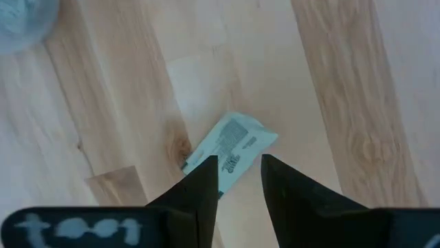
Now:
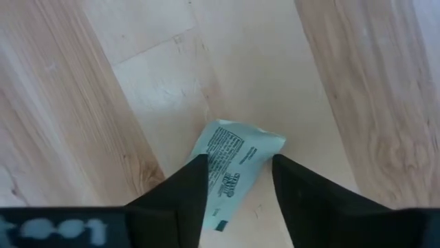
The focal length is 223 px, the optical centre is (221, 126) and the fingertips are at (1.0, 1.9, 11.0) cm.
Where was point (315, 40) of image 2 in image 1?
[311, 59]
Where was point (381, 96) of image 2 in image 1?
[358, 103]
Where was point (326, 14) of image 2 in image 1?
[320, 41]
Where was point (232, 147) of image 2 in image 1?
[238, 134]
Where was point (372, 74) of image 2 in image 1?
[352, 86]
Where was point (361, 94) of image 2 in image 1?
[342, 100]
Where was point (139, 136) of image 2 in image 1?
[177, 115]
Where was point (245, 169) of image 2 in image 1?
[245, 153]
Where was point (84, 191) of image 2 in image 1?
[130, 153]
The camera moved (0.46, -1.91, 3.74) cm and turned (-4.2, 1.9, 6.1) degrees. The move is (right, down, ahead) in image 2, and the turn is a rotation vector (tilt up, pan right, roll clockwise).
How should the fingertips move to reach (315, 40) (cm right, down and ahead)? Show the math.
Same point in image 1: (311, 59)
Lens distortion: small
Without the rotation = (311, 59) rotated by (4.2, -1.9, -6.1) degrees = (296, 33)
Shift in x = 296 − 315 = -19 px
Pixels from centre = 296 − 221 = 75 px
Depth = (focal length × move right − pixels from centre × move ahead) ÷ shift = (223 × 0.46 − 75 × 3.74) ÷ (-19) = (102.58 − 280.5) ÷ (-19) = -177.92 ÷ (-19) = 9.4 cm
Right of the camera = (x − centre x) × depth ÷ focal length = (315 − 221) × 9.4 ÷ 223 = 4.0 cm
Down from the camera = (y − centre y) × depth ÷ focal length = (40 − 126) × 9.4 ÷ 223 = -3.6 cm
Offset = (right, down, depth) − fingertips = (4.0, -3.6, 9.4) − (1.0, 1.9, 11.0) = (3.0, -5.5, -1.6) cm
If I closed now, would that point be between the fingertips? no
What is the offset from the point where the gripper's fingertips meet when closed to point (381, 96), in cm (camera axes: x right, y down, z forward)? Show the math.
Same point in image 1: (358, 103)
Lens distortion: small
Without the rotation = (358, 103) rotated by (4.2, -1.9, -6.1) degrees = (346, 73)
Shift in x = 346 − 381 = -35 px
Pixels from centre = 346 − 221 = 125 px
Depth = (focal length × move right − pixels from centre × move ahead) ÷ shift = (223 × 0.46 − 125 × 3.74) ÷ (-35) = (102.58 − 467.5) ÷ (-35) = -364.92 ÷ (-35) = 10.4 cm
Right of the camera = (x − centre x) × depth ÷ focal length = (381 − 221) × 10.4 ÷ 223 = 7.5 cm
Down from the camera = (y − centre y) × depth ÷ focal length = (96 − 126) × 10.4 ÷ 223 = -1.4 cm
Offset = (right, down, depth) − fingertips = (7.5, -1.4, 10.4) − (1.0, 1.9, 11.0) = (6.5, -3.3, -0.6) cm
If I closed now, would that point be between the fingertips? no
